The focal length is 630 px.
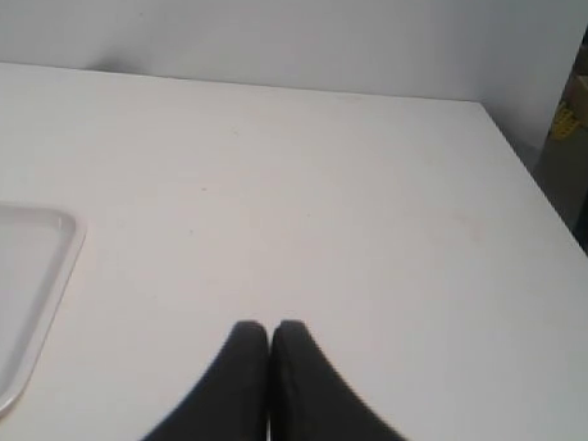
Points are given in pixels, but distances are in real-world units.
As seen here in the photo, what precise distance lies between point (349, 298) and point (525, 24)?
419 millimetres

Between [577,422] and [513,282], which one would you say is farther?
[513,282]

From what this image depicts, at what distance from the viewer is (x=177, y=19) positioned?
0.67 m

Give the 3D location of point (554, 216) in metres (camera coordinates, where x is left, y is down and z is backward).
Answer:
(-0.217, -0.004, -0.545)

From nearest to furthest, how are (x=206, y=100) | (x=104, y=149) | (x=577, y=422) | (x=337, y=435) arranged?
(x=337, y=435) → (x=577, y=422) → (x=104, y=149) → (x=206, y=100)

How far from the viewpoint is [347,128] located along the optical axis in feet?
2.11

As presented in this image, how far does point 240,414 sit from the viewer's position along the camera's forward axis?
0.267ft

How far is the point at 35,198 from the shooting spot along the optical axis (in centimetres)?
47.3

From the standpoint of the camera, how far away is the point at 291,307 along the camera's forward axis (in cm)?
40.5

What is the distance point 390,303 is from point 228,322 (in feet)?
0.36

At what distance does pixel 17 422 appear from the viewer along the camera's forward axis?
30.9 cm

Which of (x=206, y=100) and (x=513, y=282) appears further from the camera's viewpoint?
(x=206, y=100)

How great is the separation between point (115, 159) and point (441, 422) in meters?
0.34

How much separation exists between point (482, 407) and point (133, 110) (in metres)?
0.43

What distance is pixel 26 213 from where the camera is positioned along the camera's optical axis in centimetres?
44.8

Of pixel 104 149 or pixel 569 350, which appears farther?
pixel 104 149

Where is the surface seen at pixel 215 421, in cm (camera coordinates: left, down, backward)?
(1.0, 2.5, -8.0)

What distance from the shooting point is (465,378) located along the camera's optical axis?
37.3 centimetres

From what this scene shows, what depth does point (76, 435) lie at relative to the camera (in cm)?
30.7

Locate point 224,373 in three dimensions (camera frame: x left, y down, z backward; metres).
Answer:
(0.010, 0.023, -0.093)

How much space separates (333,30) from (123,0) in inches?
8.79

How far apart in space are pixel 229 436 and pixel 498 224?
0.48 meters

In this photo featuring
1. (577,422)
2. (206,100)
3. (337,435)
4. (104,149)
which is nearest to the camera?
(337,435)
